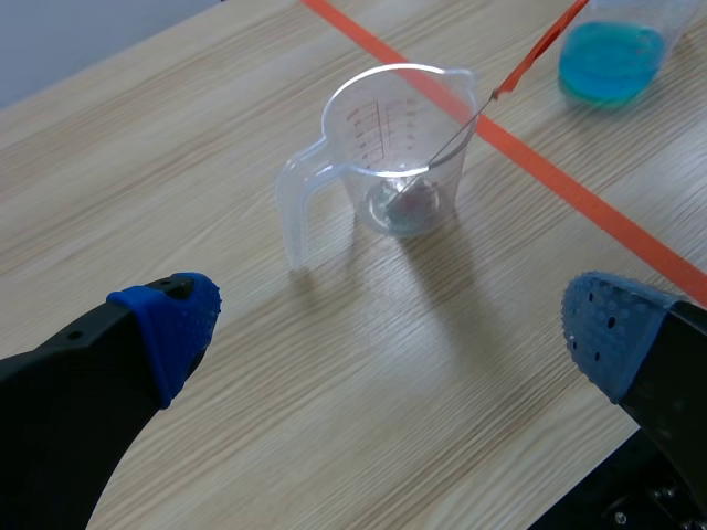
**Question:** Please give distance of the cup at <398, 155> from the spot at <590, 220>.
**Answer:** 5.8 in

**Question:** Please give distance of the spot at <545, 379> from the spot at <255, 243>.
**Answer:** 8.8 in

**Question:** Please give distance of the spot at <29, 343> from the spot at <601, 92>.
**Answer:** 19.1 in

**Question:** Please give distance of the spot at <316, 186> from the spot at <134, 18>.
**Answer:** 25.9 in

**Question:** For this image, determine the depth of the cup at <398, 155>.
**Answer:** 13.1 in

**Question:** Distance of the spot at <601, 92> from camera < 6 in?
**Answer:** No

